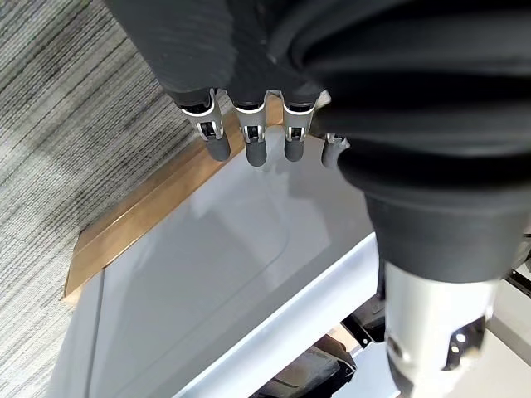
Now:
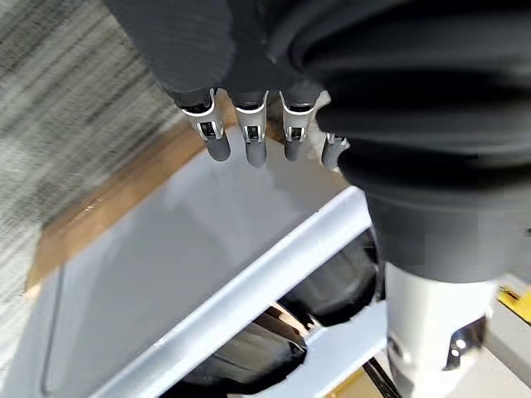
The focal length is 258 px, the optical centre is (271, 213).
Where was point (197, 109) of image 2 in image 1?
on the gripper
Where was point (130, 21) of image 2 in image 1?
on the gripper
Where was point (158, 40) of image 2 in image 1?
on the gripper
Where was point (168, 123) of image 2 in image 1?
hidden
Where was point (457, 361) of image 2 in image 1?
on the gripper
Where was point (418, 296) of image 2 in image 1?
on the gripper
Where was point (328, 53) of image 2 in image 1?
on the gripper
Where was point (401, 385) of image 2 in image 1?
on the gripper
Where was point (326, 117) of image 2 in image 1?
on the gripper
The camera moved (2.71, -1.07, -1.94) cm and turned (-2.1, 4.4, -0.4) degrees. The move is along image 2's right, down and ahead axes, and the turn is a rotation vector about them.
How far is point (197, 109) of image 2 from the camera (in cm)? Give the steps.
Match in image 1: it moves with the camera, so can't triangulate
Depth by eye ≈ 11.8 cm
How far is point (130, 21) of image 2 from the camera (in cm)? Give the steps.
Match in image 1: it moves with the camera, so can't triangulate
Depth by eye ≈ 6.0 cm
